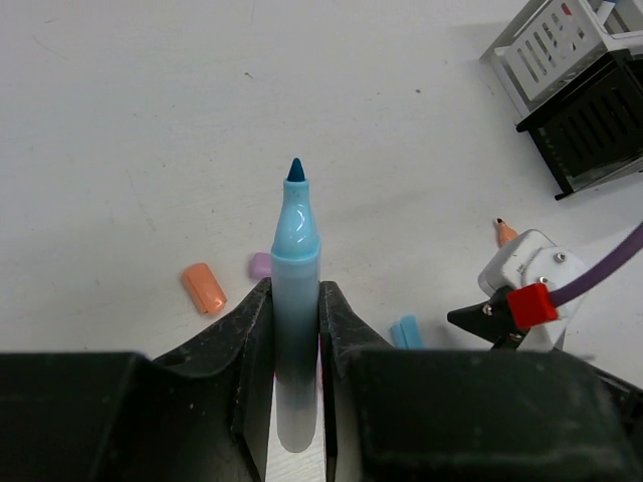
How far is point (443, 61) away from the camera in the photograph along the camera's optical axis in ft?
1.671

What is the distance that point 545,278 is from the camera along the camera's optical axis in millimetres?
204

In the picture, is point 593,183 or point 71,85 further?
point 593,183

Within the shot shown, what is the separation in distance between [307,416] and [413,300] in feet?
0.871

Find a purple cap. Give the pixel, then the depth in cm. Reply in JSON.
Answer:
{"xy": [260, 265], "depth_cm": 34.3}

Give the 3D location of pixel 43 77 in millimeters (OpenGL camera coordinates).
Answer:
(-251, 155, -363)

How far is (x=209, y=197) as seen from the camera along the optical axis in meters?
0.367

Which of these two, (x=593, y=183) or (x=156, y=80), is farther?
(x=593, y=183)

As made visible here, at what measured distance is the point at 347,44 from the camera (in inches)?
18.72

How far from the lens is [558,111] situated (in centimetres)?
46.2

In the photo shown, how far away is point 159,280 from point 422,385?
331 millimetres

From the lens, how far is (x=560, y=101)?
0.453m

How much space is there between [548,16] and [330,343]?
0.521 m

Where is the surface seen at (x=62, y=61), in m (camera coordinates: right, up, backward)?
(-0.240, 0.175, -0.373)

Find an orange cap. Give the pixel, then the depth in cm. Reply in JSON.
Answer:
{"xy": [204, 287], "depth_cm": 32.4}

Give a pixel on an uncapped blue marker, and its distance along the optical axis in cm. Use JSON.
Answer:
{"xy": [294, 241], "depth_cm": 11.1}

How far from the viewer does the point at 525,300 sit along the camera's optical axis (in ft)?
0.630

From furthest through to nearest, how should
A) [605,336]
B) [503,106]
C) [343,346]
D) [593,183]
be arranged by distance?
[503,106] → [593,183] → [605,336] → [343,346]

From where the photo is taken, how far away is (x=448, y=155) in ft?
1.508

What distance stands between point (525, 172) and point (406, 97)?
17.4 centimetres
